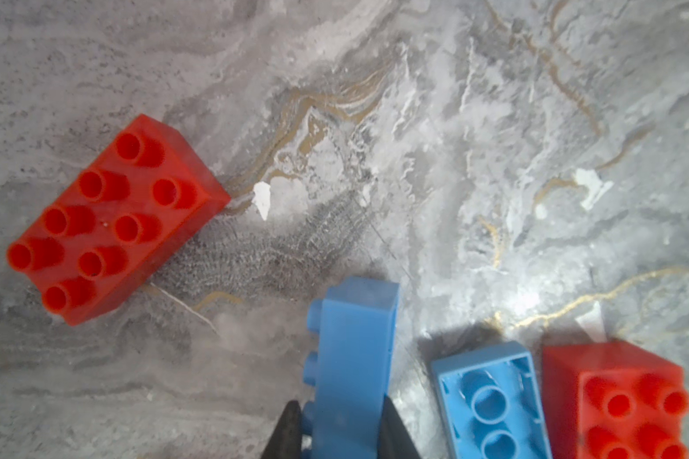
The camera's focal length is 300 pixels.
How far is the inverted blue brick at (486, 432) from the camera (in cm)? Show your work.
Actual size ≈ 3.3 cm
Edges: (450, 441), (543, 419)
Apparent size = √((543 - 450)² + (441 - 419)²) = 96 px
Distance = focal length × actual size / apparent size = 300 × 3.3 / 96 = 10.3 cm
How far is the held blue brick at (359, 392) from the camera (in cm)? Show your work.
Actual size ≈ 2.0 cm
Edges: (313, 387), (386, 395)
Apparent size = √((386 - 313)² + (395 - 387)²) = 73 px
Distance = focal length × actual size / apparent size = 300 × 2.0 / 73 = 8.2 cm
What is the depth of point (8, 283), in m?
0.119
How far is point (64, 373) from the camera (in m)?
0.121
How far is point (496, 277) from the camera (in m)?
0.110
